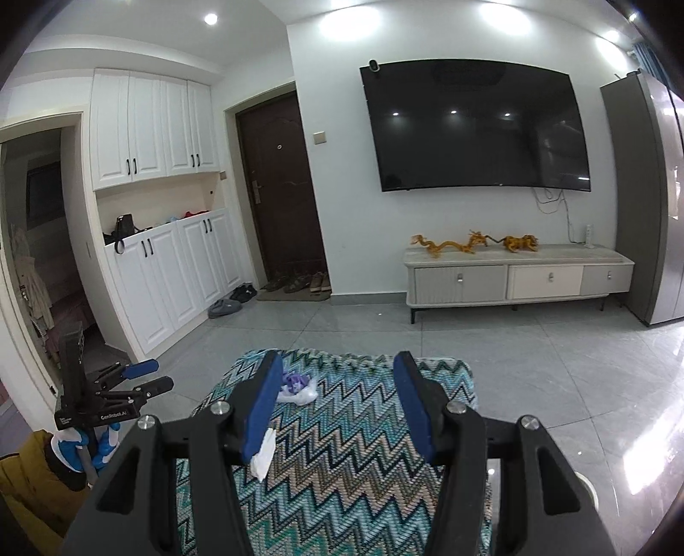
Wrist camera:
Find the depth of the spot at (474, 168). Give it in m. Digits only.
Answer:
1.33
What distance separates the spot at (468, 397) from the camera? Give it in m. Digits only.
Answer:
0.44
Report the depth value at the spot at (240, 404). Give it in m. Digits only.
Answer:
0.08
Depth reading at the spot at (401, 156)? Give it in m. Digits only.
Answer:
1.42
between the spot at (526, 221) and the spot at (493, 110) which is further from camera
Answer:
spot at (526, 221)
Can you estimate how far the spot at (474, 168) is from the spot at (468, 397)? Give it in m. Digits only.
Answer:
1.42
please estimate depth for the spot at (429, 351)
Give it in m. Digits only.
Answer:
1.32
